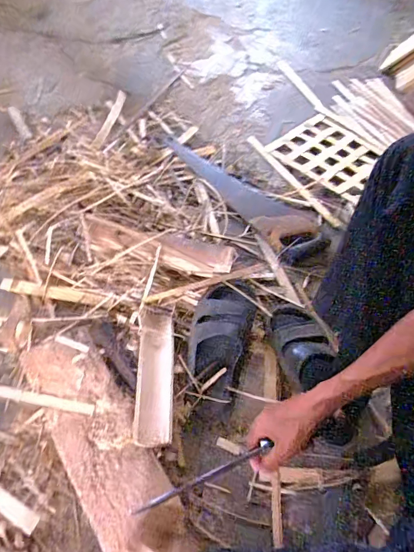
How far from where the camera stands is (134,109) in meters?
1.024

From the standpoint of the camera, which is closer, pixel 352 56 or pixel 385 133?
pixel 385 133

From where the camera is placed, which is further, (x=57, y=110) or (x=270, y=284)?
(x=57, y=110)

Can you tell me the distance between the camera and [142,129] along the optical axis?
0.986 meters

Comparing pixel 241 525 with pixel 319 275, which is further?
pixel 319 275

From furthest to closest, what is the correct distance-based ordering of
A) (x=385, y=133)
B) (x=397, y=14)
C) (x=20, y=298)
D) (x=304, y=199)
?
(x=397, y=14)
(x=385, y=133)
(x=304, y=199)
(x=20, y=298)

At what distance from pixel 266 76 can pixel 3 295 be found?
0.925m

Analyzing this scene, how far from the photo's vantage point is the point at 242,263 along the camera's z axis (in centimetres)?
80.4

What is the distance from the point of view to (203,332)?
709 mm

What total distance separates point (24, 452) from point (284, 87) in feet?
3.547

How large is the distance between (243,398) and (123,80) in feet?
3.070

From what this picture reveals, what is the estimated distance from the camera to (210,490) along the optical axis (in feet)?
2.018

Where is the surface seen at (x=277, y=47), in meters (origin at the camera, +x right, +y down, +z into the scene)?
(0.220, -0.715, 1.197)

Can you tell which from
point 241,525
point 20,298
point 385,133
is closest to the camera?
point 241,525

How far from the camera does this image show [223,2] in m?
1.324

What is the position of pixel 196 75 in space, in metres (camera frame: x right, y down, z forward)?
(-0.031, -0.591, 1.125)

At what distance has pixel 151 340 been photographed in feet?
2.304

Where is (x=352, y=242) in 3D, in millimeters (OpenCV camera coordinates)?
(296, -69, 790)

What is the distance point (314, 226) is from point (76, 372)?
572 millimetres

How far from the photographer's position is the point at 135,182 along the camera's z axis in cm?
85.8

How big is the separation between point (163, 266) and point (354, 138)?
0.639 m

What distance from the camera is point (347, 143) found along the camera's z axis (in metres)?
1.002

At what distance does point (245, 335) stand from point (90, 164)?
502 millimetres
